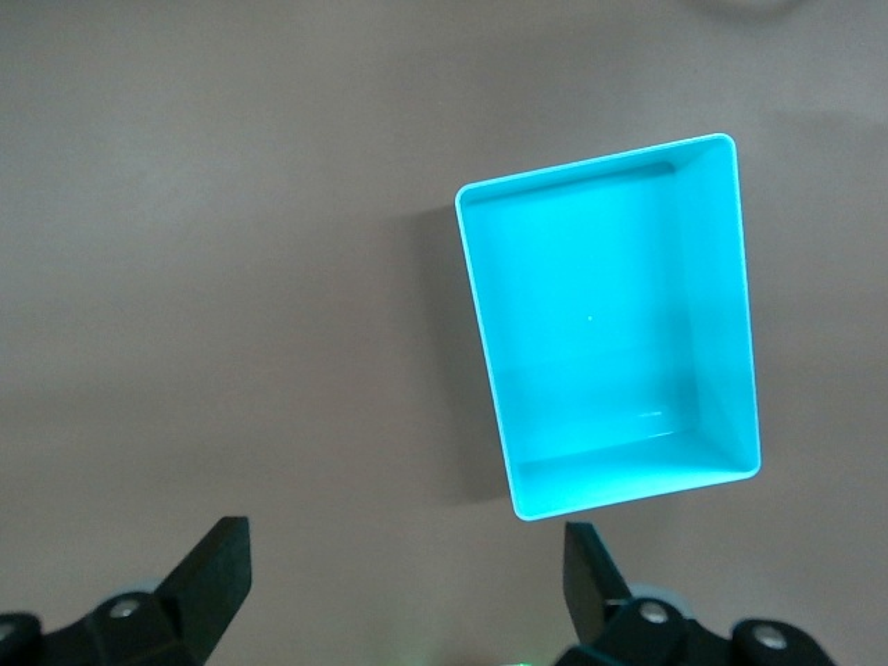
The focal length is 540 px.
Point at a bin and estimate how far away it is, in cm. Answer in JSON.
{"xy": [612, 333], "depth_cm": 58.5}
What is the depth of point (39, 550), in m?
0.619
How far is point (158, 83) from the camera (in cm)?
52.3
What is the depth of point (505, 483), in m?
0.616
